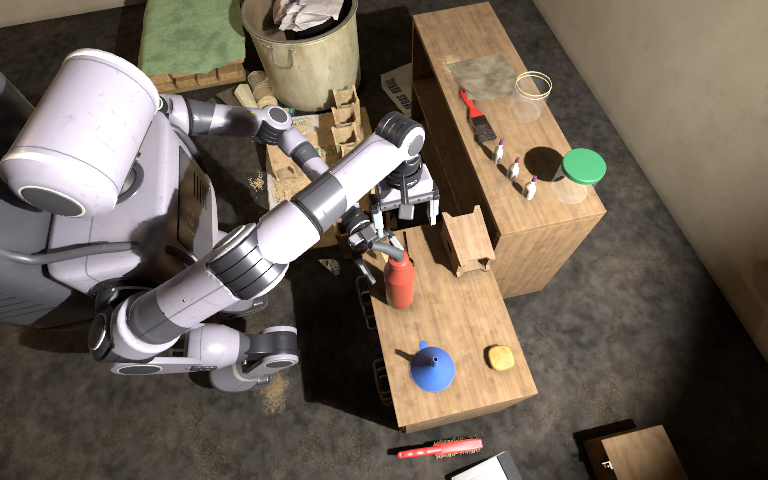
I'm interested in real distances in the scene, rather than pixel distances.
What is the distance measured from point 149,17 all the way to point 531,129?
1982 millimetres

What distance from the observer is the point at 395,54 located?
233.4 centimetres

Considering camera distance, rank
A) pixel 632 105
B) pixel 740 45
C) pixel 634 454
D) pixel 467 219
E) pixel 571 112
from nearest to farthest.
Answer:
pixel 467 219 < pixel 634 454 < pixel 740 45 < pixel 632 105 < pixel 571 112

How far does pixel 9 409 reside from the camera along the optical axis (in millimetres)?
1521

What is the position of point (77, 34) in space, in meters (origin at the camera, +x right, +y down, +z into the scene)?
(-1.921, -1.288, 2.559)

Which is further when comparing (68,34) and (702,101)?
(68,34)

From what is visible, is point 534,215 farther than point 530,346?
No

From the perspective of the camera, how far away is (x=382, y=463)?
138.1cm

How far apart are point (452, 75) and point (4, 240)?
48.90 inches

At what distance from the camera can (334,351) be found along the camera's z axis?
5.133 ft

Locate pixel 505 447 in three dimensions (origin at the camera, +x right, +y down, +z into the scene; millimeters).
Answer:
(412, 704, 1386)

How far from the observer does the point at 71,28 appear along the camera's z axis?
259.1cm

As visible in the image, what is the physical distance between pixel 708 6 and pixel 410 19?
152.8cm

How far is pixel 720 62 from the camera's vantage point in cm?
140.7

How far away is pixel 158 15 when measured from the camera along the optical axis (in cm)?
205.7

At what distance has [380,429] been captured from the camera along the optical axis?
143.0 cm

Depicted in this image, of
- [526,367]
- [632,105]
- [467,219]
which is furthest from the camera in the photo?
[632,105]

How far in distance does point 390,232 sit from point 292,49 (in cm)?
114.7

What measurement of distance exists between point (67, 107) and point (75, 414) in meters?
1.446

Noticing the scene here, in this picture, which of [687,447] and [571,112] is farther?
[571,112]

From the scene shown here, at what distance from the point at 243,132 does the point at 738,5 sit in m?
1.590

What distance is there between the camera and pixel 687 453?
1353 mm

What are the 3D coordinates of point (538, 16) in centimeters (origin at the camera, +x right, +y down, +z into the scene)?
(92.0, -133.0, 243.0)
